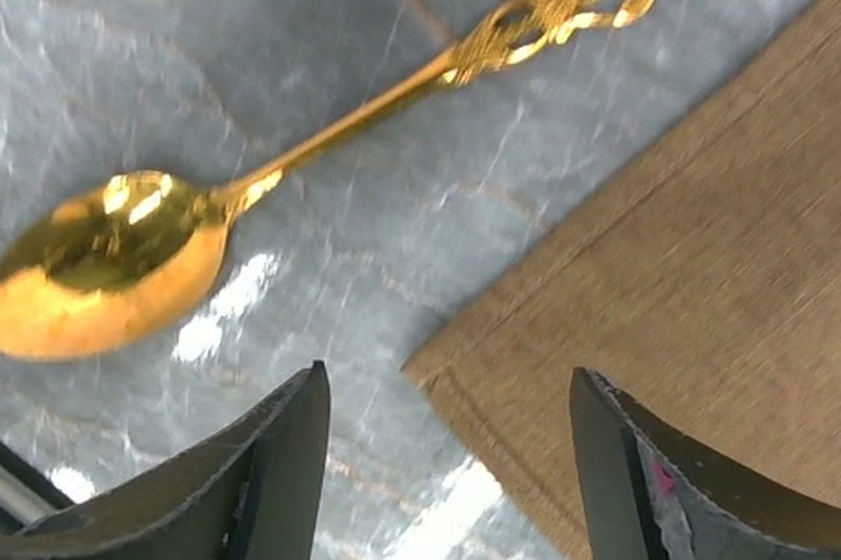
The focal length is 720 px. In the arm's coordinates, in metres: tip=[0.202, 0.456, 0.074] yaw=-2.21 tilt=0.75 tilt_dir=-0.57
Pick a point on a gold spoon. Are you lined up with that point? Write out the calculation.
Gold spoon: at (126, 256)
Where the gripper would land if it went straight down: (463, 336)
Gap right in the picture ≈ -0.086 m
Gap up in the picture ≈ 0.025 m
Picture right, in the arm's axes = (cos(yaw), sin(yaw)) = (cos(-2.21), sin(-2.21)) = (-0.597, -0.803)
Picture up, in the arm's axes = (-sin(yaw), cos(yaw)) = (0.803, -0.597)
Move = gap right × picture right + gap up × picture up = -0.086 × (-0.597, -0.803) + 0.025 × (0.803, -0.597) = (0.071, 0.054) m
Goal = tip + move = (0.202, 0.456) + (0.071, 0.054) = (0.273, 0.510) m
Distance to move = √(0.071² + 0.054²) = 0.089 m
Lined up (within 0.02 m)? 0.089 ≥ 0.02, so no
